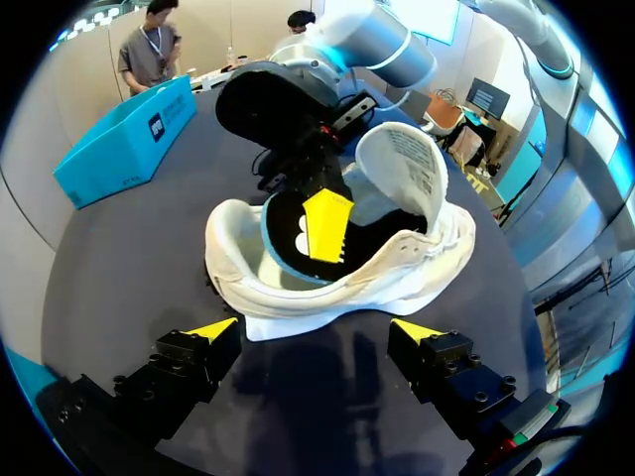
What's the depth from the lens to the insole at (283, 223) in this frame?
about 0.114 m
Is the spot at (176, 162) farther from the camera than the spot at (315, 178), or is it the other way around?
the spot at (176, 162)
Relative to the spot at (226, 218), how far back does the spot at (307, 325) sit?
about 0.058 m
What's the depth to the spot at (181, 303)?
about 0.189 m
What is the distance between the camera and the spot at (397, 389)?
about 0.155 m
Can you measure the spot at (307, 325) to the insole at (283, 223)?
about 0.105 m
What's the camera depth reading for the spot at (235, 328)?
about 0.099 m
